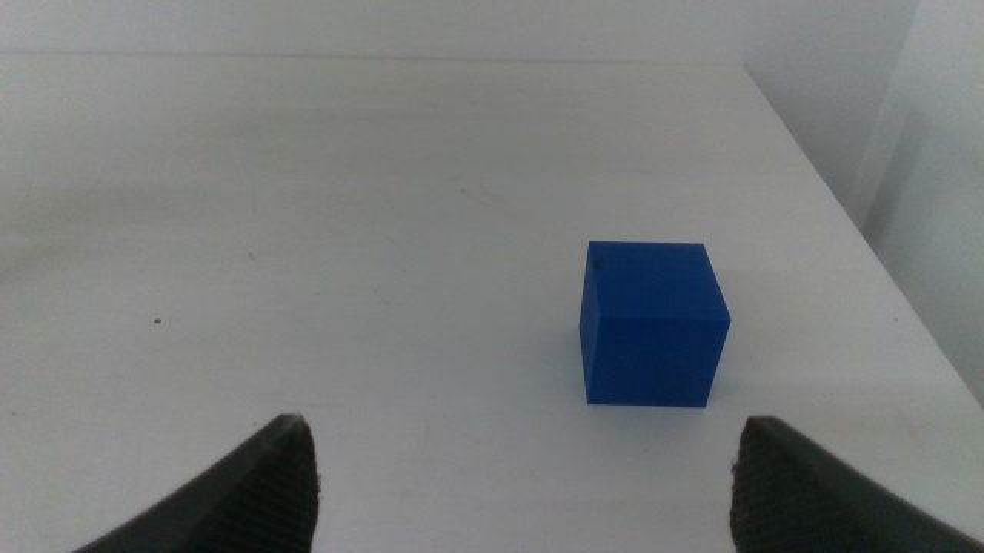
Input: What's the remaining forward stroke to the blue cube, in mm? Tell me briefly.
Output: Approx. 152 mm.
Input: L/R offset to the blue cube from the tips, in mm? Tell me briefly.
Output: Probably 56 mm right.
